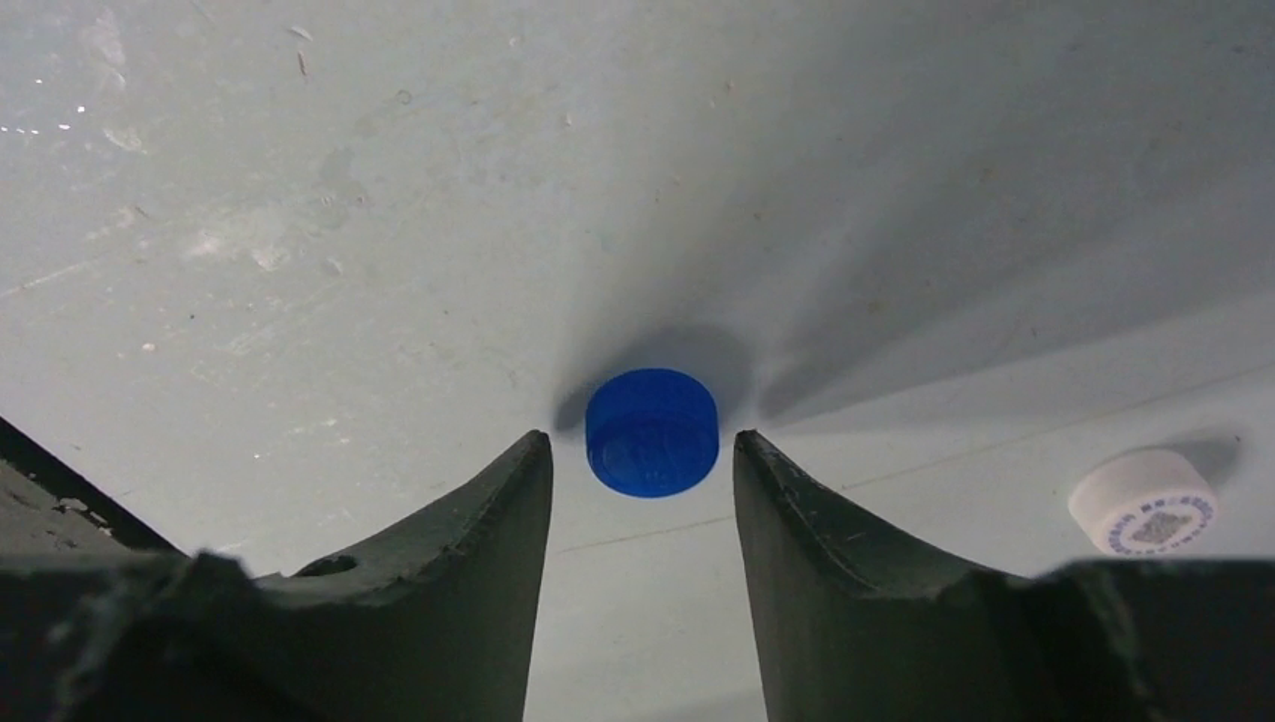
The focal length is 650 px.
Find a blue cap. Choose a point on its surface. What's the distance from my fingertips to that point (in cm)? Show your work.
Where the fingertips would meet: at (639, 439), depth ≈ 14.9 cm
Blue cap: at (653, 409), depth ≈ 13.8 cm
Forward = object depth − fingertip depth = 13.8 − 14.9 = -1.1 cm
Right of the fingertips ≈ 0.3 cm
Down from the fingertips ≈ -0.8 cm
Straight-line distance = √(forward² + right² + down²) = √((-1.1)² + 0.3² + (-0.8)²) = 1.4 cm
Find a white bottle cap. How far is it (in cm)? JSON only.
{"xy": [1144, 500], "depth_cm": 15.6}
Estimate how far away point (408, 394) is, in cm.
14.6
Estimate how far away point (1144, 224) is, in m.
0.12
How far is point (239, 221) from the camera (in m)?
0.12
